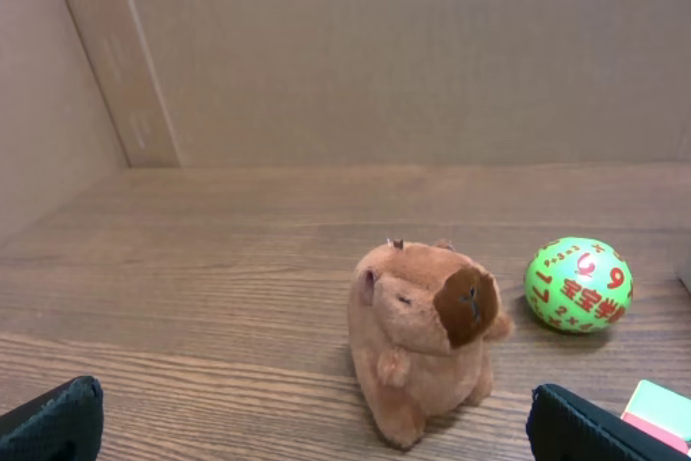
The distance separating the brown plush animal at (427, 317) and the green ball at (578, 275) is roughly 13.2 centimetres.
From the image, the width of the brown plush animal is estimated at 8.8 centimetres.
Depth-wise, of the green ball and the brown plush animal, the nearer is the brown plush animal.
